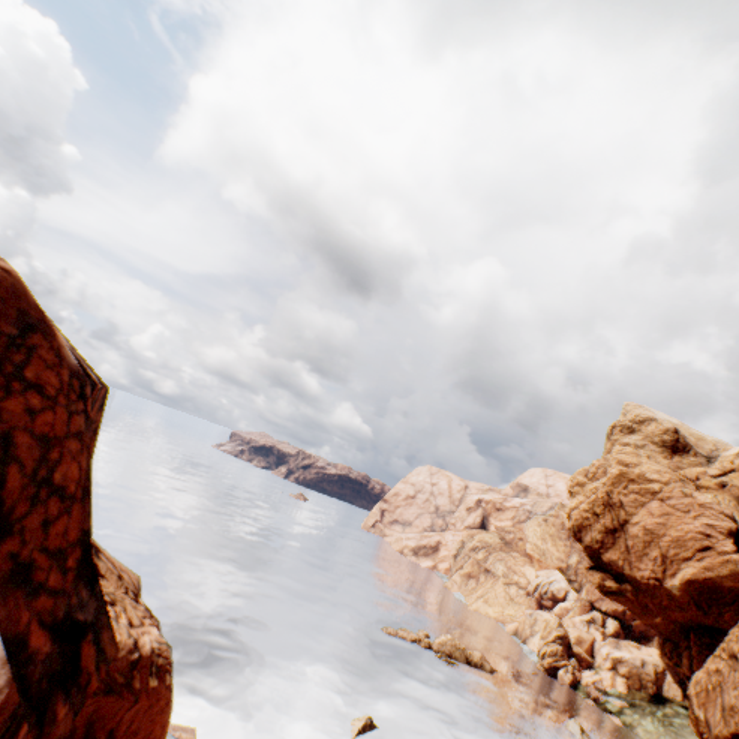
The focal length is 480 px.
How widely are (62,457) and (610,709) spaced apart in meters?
88.9

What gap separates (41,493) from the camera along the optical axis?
530 cm

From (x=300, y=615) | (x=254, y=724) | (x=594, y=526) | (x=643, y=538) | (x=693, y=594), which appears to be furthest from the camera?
(x=300, y=615)

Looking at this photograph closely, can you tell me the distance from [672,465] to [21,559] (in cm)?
7075

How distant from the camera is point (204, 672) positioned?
4162cm

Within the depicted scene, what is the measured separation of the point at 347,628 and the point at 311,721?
81.5 ft

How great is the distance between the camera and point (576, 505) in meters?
60.2

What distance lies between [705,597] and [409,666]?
112ft

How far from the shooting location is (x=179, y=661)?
41.8 m

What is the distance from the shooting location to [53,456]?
5.61 meters

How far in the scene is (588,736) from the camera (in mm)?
57667

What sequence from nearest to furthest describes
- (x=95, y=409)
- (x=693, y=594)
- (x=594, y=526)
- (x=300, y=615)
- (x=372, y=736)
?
(x=95, y=409)
(x=372, y=736)
(x=693, y=594)
(x=594, y=526)
(x=300, y=615)

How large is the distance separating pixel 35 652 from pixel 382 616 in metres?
79.4

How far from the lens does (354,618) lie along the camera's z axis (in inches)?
2736

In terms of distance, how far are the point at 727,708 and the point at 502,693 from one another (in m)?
47.6

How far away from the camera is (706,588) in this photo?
4571 centimetres

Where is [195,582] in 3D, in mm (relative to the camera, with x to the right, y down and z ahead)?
(-22882, 28080, 61250)

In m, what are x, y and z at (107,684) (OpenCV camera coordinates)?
(-6.24, 7.50, 10.94)

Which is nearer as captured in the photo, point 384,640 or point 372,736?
point 372,736

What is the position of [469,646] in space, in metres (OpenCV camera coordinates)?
(16.14, 45.00, 75.91)

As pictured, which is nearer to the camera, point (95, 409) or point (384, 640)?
point (95, 409)

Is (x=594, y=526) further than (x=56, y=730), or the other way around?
(x=594, y=526)

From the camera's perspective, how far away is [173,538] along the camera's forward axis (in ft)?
248
